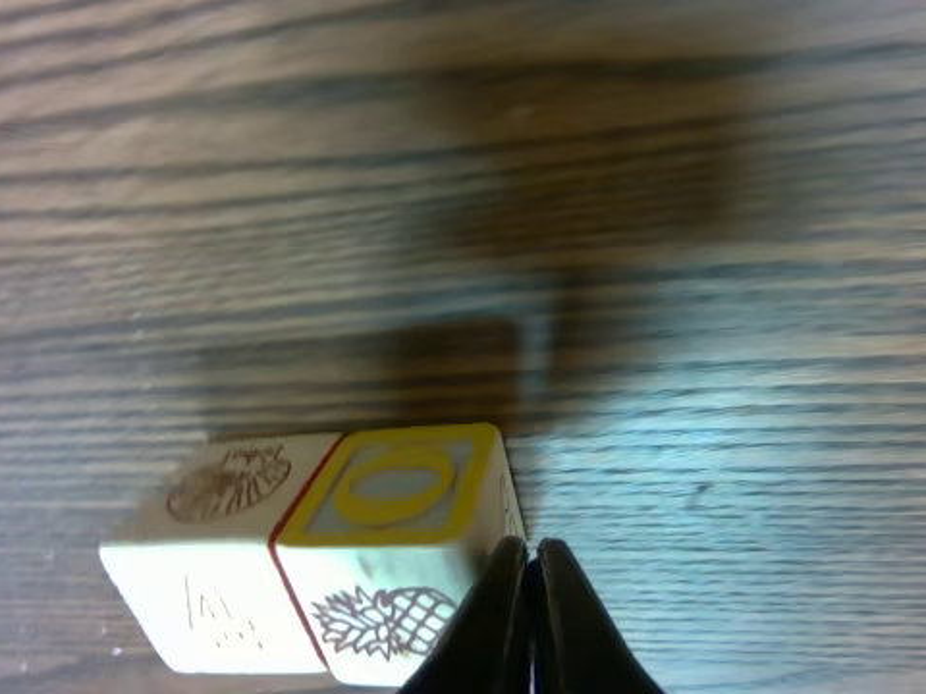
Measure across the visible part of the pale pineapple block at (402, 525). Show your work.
Actual size: about 4.3 cm
Edge pixels: (314, 635), (484, 425)
Apparent size = sqrt((484 - 314)^2 + (635 - 425)^2) = 270 px
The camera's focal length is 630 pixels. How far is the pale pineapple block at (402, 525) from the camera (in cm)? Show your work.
Distance = focal length * actual size / apparent size = 630 * 4.3 / 270 = 10.0 cm
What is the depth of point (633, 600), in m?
0.13
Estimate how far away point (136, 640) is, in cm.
15.5
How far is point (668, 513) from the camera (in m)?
0.12
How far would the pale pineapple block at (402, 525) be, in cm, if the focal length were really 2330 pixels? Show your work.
Distance = focal length * actual size / apparent size = 2330 * 4.3 / 270 = 37.1 cm
